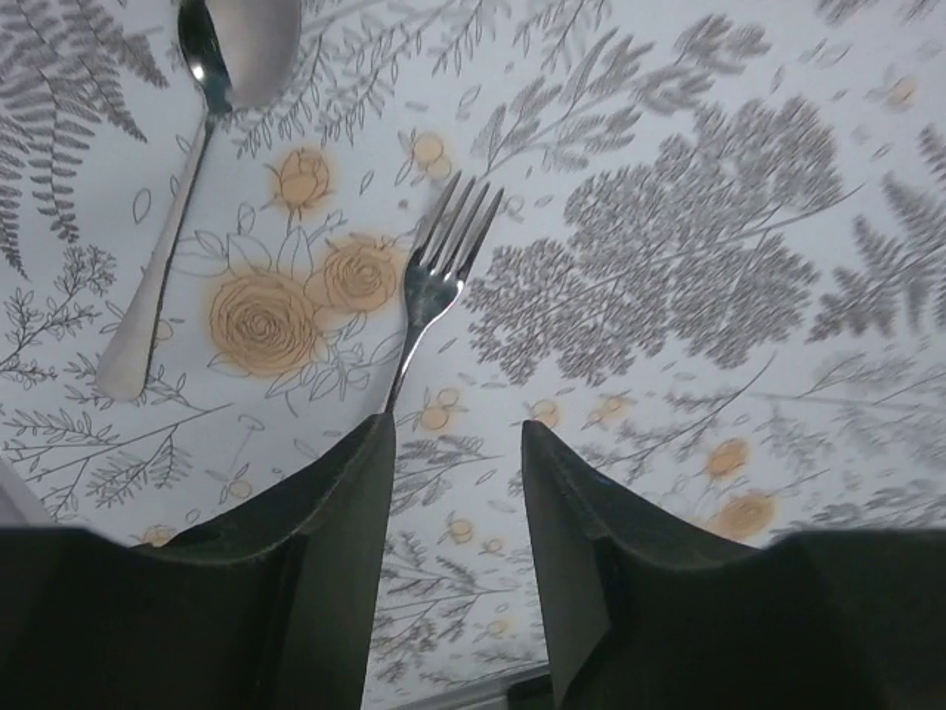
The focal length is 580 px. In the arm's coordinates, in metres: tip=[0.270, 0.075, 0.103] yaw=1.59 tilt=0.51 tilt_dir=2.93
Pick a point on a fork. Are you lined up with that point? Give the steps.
Fork: pixel (445, 252)
Where the gripper would land: (432, 326)
Error right in the image ≈ 0.006 m
Error up in the image ≈ 0.029 m
Image right, in the arm's axes = (cos(yaw), sin(yaw)) = (cos(1.59), sin(1.59)) = (-0.019, 1.000)
Image up, in the arm's axes = (-sin(yaw), cos(yaw)) = (-1.000, -0.019)
Move = error right · image right + error up · image up = 0.006 · (-0.019, 1.000) + 0.029 · (-1.000, -0.019) = (-0.029, 0.005) m
Target = tip + move = (0.270, 0.075) + (-0.029, 0.005) = (0.241, 0.080) m
Length of the move = √((-0.029)² + 0.005²) = 0.029 m
Lined up (within 0.02 m)? 0.029 ≥ 0.02, so no
